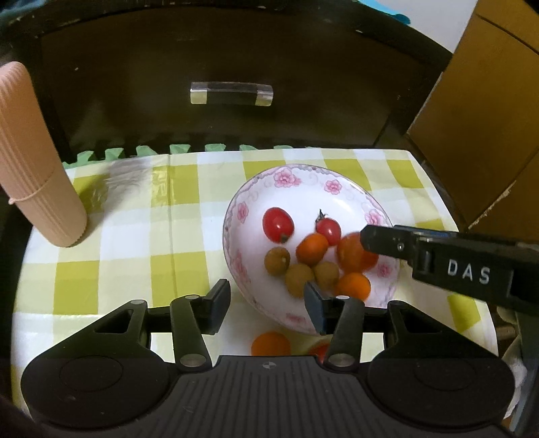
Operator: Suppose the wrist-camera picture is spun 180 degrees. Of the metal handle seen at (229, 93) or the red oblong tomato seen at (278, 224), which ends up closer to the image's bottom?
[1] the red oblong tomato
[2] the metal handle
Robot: 2
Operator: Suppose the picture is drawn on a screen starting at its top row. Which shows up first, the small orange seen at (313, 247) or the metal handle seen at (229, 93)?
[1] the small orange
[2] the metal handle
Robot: 2
